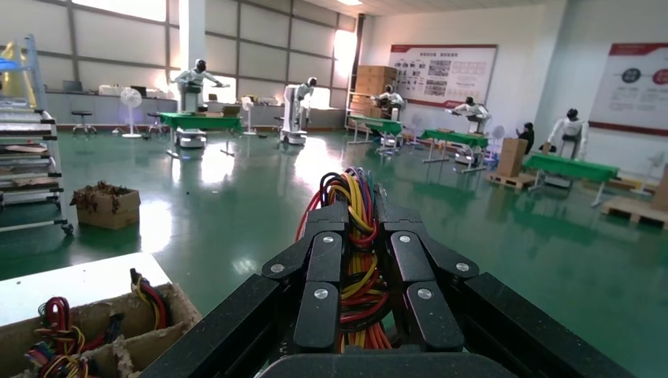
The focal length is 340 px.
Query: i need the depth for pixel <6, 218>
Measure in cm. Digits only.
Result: 277.5
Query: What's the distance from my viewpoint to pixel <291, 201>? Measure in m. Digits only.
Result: 4.218
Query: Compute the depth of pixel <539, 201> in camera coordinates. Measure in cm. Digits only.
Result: 577.2
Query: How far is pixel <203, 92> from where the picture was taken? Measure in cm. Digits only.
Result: 618.5
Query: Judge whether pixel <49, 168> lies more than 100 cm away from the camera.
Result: Yes
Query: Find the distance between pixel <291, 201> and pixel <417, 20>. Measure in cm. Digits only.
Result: 736.4
